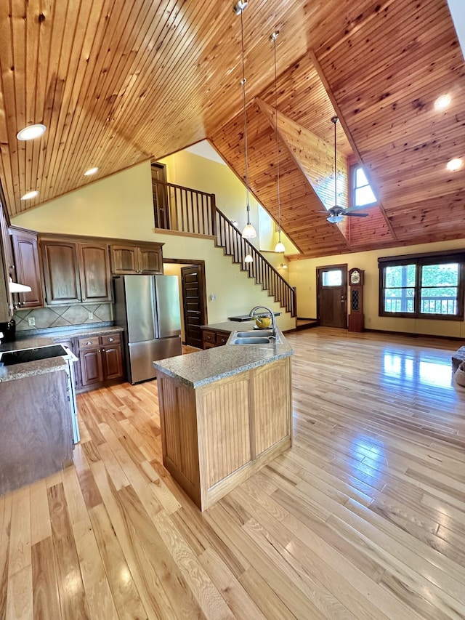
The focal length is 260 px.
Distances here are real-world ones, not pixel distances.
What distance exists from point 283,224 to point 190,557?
7750mm

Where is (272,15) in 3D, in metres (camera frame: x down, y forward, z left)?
(-2.77, 2.41, -0.37)

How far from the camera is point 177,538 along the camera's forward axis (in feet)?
5.11

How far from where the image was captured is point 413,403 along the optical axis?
10.4ft

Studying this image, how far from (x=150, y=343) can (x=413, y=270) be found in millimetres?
6926

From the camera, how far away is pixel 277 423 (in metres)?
2.24

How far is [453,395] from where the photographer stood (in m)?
3.34

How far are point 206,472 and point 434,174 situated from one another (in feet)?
20.9

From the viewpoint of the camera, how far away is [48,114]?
1.65 meters

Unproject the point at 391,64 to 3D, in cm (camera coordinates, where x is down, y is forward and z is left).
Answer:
(-361, 376, -233)

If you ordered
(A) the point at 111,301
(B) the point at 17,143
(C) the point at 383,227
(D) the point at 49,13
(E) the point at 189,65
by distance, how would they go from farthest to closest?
(C) the point at 383,227 → (A) the point at 111,301 → (E) the point at 189,65 → (B) the point at 17,143 → (D) the point at 49,13

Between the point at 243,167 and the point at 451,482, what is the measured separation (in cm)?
711

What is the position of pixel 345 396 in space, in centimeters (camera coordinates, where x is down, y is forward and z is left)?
(115, 341, -151)

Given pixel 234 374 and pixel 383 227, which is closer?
pixel 234 374

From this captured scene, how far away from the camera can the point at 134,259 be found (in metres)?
4.63

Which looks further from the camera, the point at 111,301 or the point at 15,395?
the point at 111,301

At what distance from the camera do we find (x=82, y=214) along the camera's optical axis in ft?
13.6

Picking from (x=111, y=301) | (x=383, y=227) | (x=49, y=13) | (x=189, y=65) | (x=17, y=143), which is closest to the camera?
(x=49, y=13)

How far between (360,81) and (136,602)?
20.5 feet

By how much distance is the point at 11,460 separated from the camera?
79.0 inches

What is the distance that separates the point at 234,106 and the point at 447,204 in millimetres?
4793

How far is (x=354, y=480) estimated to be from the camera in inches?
77.5

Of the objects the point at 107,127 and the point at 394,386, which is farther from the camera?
the point at 394,386
